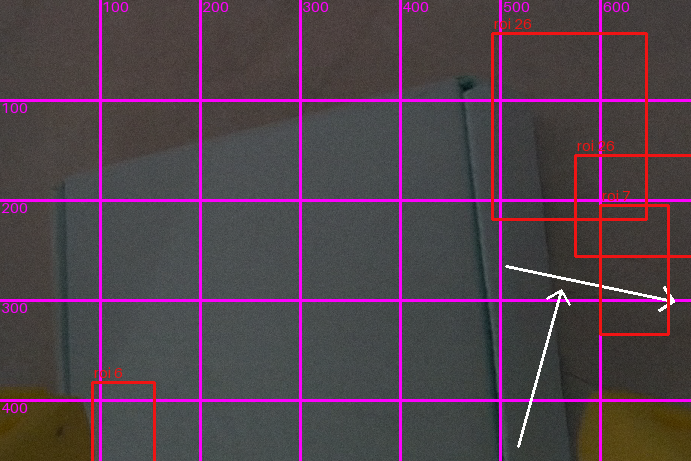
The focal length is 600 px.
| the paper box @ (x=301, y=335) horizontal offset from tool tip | 0.7cm to the left |
